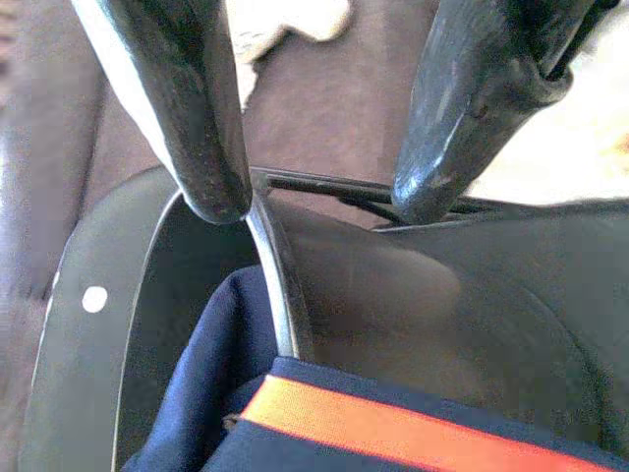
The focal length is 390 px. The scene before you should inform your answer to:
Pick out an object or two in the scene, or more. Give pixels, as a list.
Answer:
- thin black bar [324, 187]

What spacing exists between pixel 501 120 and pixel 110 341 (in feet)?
1.078

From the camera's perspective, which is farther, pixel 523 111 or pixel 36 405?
pixel 36 405

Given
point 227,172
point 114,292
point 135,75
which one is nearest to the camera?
point 135,75

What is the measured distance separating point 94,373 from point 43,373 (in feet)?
0.176

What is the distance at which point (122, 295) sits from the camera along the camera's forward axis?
0.304 meters

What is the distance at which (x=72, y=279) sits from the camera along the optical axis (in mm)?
319

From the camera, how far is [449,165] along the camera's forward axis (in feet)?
0.259

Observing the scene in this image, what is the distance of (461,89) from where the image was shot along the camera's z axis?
6.7 centimetres

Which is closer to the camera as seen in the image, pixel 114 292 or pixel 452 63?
pixel 452 63

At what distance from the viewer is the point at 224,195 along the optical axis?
3.46 inches

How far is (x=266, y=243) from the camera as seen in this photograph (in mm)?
100

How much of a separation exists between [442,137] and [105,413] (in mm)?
343

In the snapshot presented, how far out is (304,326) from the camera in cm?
9.4

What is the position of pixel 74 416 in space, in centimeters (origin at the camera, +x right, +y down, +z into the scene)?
(-19.6, 14.5, 31.9)

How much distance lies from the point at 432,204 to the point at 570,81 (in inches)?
1.48

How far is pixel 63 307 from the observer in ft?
1.067

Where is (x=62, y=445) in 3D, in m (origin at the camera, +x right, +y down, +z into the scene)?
(-0.206, 0.170, 0.320)
